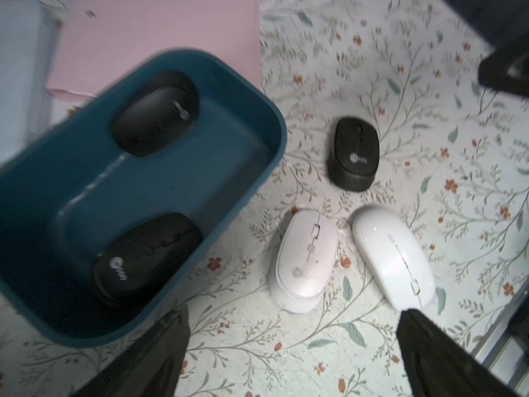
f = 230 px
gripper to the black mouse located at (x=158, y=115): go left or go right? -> Left, judging by the image.
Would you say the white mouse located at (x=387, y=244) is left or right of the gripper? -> Easy: right.
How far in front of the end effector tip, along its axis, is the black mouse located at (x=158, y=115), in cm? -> About 18 centimetres along the axis.
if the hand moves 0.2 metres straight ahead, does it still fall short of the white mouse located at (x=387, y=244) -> no
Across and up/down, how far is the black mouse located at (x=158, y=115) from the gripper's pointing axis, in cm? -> The gripper should go 13 centimetres left and 5 centimetres up.
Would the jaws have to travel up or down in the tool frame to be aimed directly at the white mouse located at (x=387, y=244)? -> Move the gripper down.
